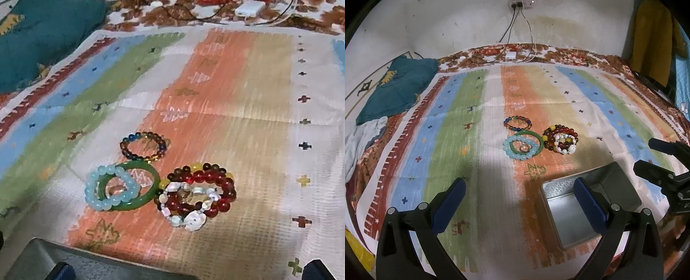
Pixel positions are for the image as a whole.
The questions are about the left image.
The real-world distance between the spot at pixel (138, 153) and the spot at pixel (50, 10) is approximately 84.6 cm.
The white charger near (250, 9) lies at roughly 83.8 cm from the camera.
The photo places the teal pillow near (29, 40) at a depth of 73.8 cm.
Looking through the camera, the spot at pixel (18, 204) is about 32.5 cm away.
Measured point to point, the spot at pixel (18, 204) and the teal pillow near (29, 40) are 61.0 cm apart.
In this image, the depth of the spot at pixel (122, 223) is roughly 28.0 cm.
